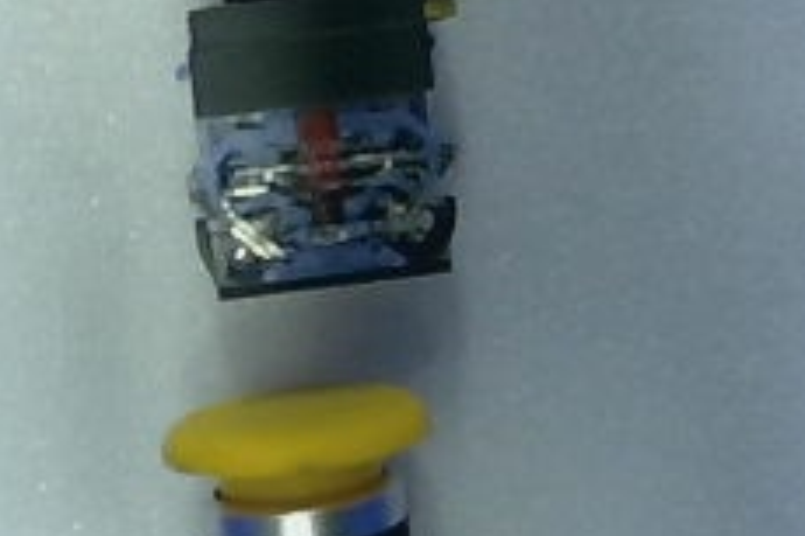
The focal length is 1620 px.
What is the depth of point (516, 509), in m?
0.25
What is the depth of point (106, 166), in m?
0.25
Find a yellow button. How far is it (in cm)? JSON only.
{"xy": [285, 446], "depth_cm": 22.5}
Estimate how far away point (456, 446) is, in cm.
25.3
